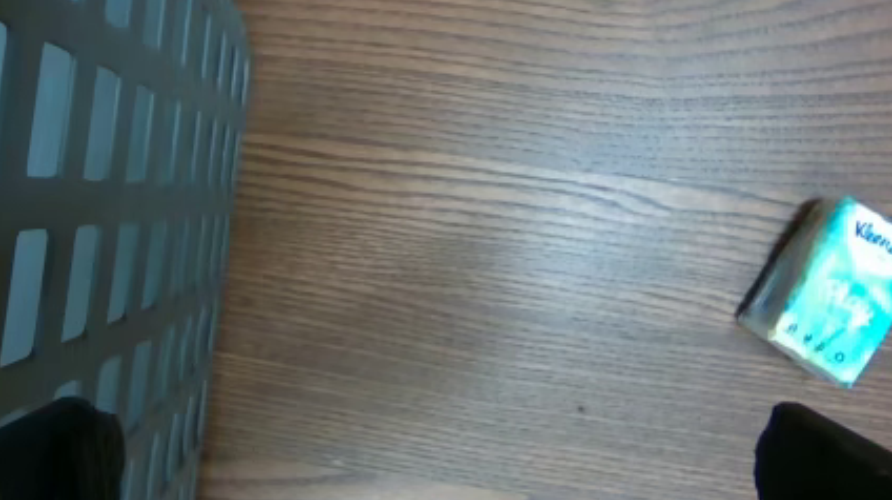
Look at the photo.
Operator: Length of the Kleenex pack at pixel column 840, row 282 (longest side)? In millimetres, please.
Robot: 75 millimetres.
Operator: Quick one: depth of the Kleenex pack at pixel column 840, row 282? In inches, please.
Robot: 12 inches.
